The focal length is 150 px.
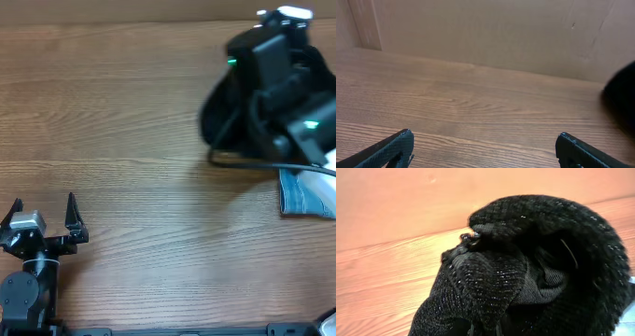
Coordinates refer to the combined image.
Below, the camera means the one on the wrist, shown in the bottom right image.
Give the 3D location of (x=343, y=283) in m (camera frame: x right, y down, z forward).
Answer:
(-0.450, 0.103, 0.481)

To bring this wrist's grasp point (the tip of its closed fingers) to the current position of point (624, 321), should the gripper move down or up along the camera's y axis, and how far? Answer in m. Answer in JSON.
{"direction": "down", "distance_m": 0.123}

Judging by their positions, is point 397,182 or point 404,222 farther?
point 404,222

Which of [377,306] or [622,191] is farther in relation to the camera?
[622,191]

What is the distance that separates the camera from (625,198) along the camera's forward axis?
0.569m

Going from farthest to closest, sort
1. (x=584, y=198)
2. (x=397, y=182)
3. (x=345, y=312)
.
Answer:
(x=584, y=198) > (x=345, y=312) > (x=397, y=182)

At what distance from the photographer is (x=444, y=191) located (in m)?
0.426

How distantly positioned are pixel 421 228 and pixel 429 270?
15.1 cm

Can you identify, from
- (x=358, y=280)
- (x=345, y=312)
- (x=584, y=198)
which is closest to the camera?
(x=345, y=312)

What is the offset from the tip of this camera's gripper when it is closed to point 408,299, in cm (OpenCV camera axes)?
(-21.8, 10.4, 34.4)

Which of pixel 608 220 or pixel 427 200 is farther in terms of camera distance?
pixel 608 220

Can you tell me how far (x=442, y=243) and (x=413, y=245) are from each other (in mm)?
107

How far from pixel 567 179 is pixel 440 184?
392 mm

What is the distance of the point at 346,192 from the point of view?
37.4 cm

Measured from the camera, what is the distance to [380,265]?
506 millimetres

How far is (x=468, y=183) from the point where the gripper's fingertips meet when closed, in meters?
0.399

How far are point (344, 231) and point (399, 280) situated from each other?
230 mm

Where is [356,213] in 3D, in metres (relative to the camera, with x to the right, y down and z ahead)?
(-0.363, -0.106, 0.427)

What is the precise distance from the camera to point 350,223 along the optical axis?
1.467 feet

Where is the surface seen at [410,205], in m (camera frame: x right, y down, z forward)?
(-0.216, -0.133, 0.442)

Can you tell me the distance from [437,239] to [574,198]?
20.41 inches

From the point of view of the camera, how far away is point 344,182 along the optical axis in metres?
0.354

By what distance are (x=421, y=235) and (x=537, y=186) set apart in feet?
1.413

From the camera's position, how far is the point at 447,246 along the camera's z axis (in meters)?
0.524

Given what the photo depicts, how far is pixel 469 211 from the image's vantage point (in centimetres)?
50.6

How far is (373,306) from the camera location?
17.09 inches

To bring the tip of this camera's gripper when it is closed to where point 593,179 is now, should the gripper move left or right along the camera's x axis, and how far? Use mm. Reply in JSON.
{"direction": "right", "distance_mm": 360}
